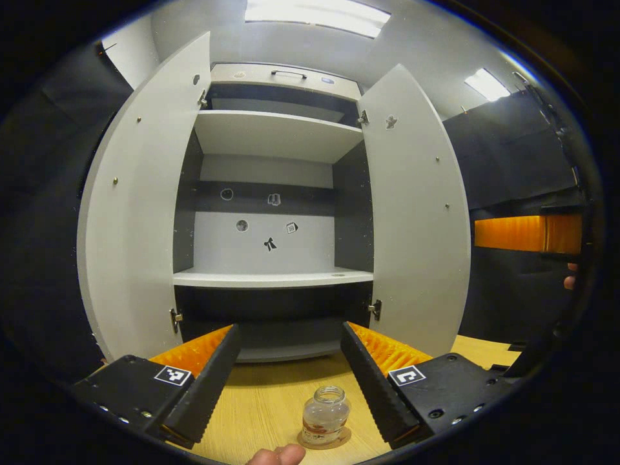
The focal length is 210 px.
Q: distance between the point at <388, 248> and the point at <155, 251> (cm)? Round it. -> Straight line: 45 cm.
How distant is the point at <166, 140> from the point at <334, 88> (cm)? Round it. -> About 54 cm apart.
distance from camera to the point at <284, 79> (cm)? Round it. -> I'd say 46 cm.
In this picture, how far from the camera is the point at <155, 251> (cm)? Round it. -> I'd say 25 cm.
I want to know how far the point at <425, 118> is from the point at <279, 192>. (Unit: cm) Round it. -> It comes to 51 cm.
